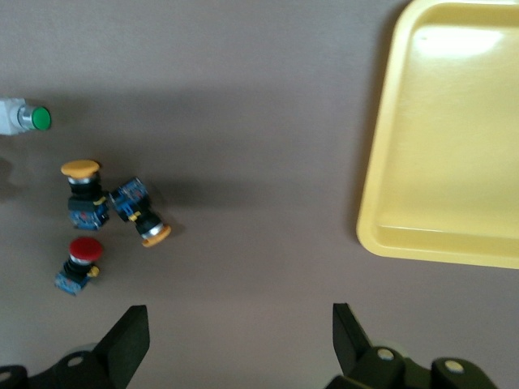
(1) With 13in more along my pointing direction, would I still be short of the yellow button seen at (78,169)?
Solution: no
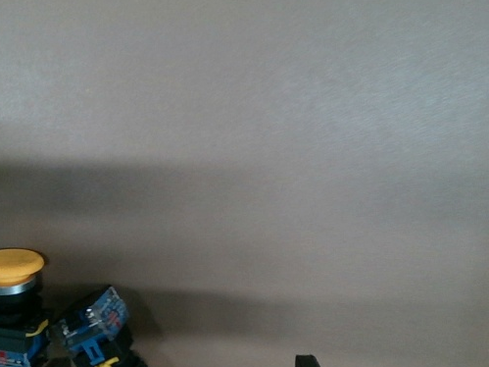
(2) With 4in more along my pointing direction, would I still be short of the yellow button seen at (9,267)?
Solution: no
